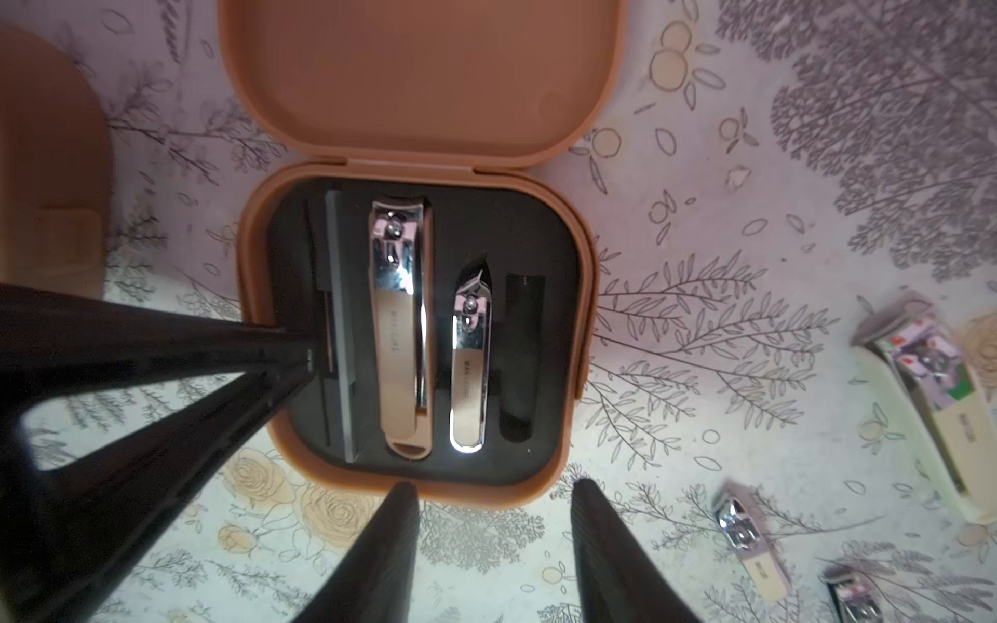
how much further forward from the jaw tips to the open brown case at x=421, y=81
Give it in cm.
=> 5.2
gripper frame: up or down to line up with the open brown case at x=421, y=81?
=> up
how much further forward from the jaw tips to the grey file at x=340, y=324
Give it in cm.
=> 3.8
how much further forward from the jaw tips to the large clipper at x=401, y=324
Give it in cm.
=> 3.5
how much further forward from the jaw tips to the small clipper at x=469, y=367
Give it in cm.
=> 3.5
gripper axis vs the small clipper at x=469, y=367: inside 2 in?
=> Yes.
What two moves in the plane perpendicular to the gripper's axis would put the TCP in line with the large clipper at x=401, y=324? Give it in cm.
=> left 3.0 / up 3.3
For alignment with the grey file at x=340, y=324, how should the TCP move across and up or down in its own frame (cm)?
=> left 5.1 / up 3.2
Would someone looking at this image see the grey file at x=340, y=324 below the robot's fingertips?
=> No.
